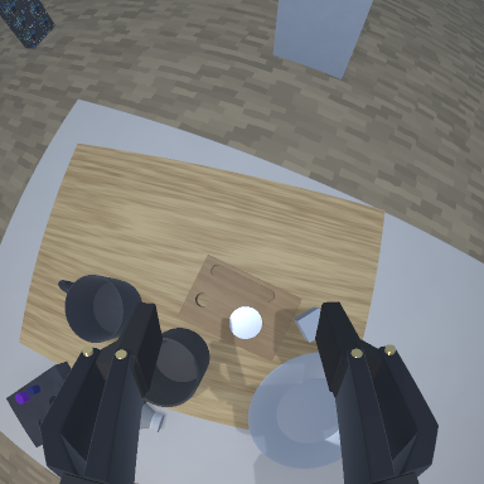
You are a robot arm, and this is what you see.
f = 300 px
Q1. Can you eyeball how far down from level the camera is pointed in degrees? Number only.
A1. 80

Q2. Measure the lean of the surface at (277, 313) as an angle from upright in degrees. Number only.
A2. 90

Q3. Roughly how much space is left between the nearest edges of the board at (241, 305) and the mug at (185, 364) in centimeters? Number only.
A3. 1.2

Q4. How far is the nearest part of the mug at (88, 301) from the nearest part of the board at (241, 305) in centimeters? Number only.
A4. 5.8

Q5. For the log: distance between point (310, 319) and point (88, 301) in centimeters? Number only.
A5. 33.2

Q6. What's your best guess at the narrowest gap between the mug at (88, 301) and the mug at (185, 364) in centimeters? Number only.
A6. 3.5

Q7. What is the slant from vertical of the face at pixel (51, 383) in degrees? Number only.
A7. 90

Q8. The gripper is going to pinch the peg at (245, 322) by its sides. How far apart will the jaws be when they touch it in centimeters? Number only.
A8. 4.5

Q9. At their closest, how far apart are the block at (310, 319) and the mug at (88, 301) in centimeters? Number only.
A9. 22.5

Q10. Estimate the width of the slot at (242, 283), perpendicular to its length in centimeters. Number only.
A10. 1.8

